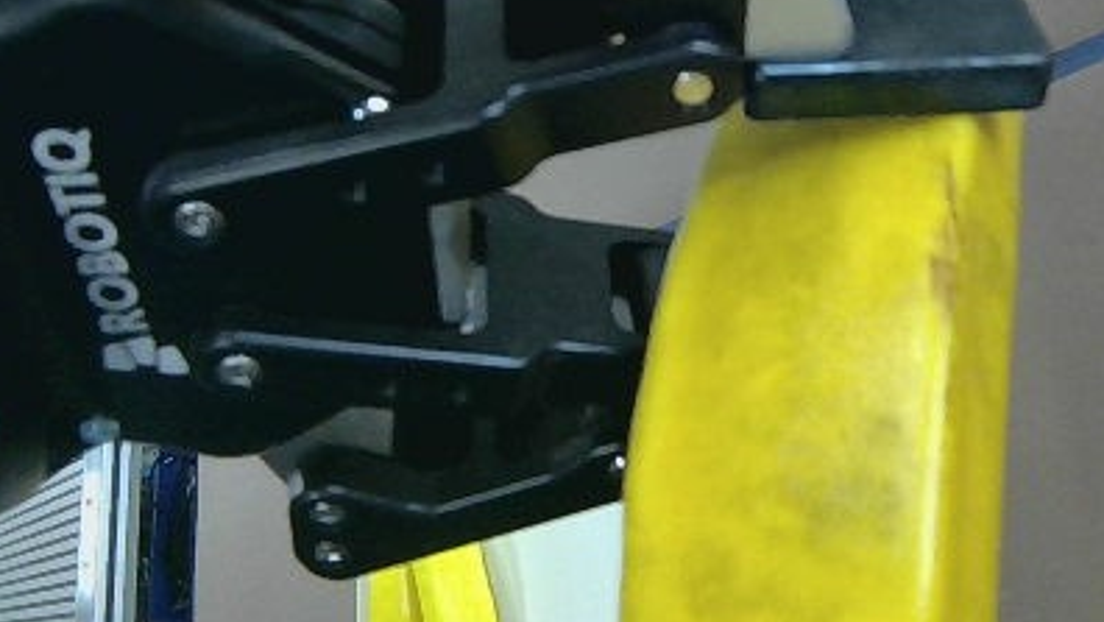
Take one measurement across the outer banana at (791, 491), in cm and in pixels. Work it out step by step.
Actual span ≈ 3.8 cm
Opposite edges: (627, 484), (998, 501)
Apparent span = √((998 − 627)² + (501 − 484)²) = 371 px
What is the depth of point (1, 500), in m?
0.161
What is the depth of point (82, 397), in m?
0.170
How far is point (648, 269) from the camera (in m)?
0.200
